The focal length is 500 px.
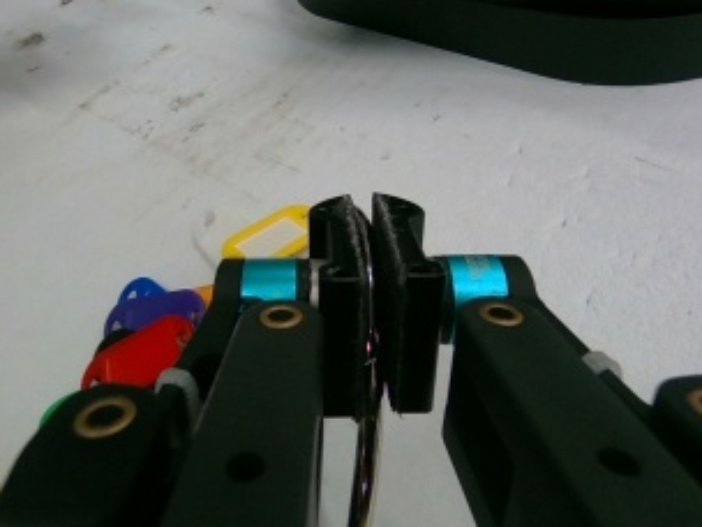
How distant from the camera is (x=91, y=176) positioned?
25.8cm

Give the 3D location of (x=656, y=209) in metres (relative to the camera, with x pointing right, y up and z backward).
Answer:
(0.107, 0.019, -0.183)

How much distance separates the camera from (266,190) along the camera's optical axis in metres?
0.225

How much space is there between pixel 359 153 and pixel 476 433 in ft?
0.565

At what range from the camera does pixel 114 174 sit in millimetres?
255

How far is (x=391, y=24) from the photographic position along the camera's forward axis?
0.279m

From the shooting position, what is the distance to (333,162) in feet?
0.750

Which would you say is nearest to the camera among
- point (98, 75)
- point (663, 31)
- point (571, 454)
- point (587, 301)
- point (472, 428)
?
point (571, 454)

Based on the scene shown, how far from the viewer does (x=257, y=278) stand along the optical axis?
0.307 feet

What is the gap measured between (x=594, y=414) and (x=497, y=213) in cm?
14.3

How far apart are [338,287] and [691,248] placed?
0.141 m

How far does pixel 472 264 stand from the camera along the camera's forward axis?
9.4 centimetres

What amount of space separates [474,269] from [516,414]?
0.121 feet

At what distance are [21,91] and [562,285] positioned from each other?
0.366 meters

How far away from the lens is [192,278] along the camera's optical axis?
20.0 centimetres

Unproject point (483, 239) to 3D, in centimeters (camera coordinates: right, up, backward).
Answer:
(4.8, 0.9, -18.7)

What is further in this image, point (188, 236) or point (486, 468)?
point (188, 236)

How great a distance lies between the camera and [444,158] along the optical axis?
21.7 centimetres

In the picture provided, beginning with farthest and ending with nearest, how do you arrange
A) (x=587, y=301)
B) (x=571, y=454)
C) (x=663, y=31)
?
(x=663, y=31) > (x=587, y=301) > (x=571, y=454)

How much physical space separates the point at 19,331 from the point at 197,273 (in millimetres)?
79

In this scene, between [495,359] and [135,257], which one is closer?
[495,359]

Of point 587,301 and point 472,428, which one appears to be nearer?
point 472,428

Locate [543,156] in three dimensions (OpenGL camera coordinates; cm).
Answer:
(7.8, 4.4, -20.8)
